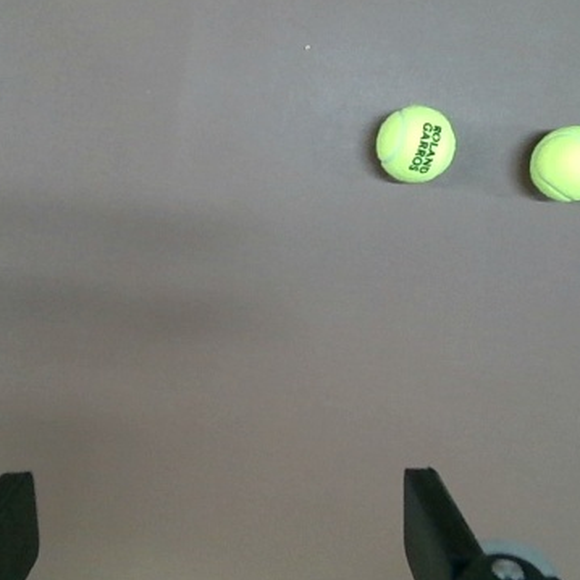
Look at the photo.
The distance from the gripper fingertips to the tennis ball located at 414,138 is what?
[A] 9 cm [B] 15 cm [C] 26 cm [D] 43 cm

D

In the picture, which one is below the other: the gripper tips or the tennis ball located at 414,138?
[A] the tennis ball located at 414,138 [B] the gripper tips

B

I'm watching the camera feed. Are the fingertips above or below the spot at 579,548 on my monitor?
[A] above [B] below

A

